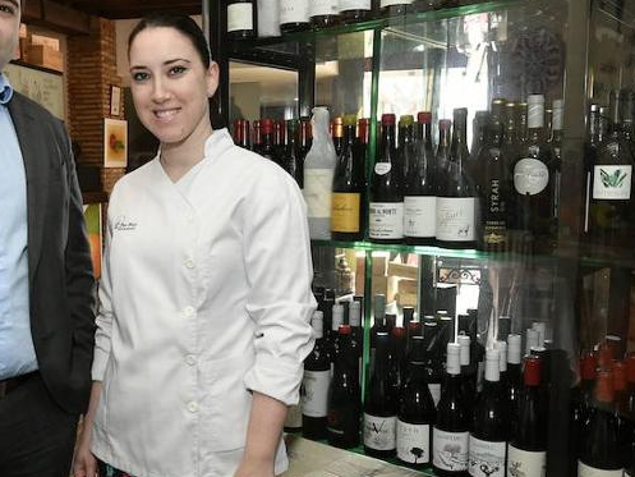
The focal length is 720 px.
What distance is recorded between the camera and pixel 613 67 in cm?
159

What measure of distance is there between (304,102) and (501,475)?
111 cm

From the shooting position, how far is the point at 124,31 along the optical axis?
961 cm

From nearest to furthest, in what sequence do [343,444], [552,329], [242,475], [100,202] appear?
[242,475]
[552,329]
[343,444]
[100,202]

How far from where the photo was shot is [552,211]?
5.97ft

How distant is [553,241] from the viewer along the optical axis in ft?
5.72

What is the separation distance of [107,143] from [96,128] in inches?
18.5

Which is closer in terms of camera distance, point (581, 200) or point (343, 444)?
point (581, 200)

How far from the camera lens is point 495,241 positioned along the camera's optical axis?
1688 millimetres

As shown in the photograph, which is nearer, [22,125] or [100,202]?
[22,125]

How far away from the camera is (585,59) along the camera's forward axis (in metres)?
1.46

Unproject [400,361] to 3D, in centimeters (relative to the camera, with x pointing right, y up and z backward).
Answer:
(21, -33, -200)

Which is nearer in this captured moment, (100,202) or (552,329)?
(552,329)

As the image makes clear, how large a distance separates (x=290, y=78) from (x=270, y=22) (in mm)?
235

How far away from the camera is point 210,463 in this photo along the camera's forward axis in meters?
1.34

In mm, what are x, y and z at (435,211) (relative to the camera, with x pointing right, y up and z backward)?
(259, 64, -1700)

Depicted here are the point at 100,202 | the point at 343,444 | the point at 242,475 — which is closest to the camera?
the point at 242,475

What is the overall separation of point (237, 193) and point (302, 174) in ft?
2.25

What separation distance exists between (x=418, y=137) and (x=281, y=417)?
3.13 feet

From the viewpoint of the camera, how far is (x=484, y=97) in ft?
6.44

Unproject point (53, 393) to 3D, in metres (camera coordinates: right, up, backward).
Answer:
(-0.55, -0.32, -1.43)

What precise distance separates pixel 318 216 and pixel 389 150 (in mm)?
257

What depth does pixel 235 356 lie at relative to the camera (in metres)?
1.35
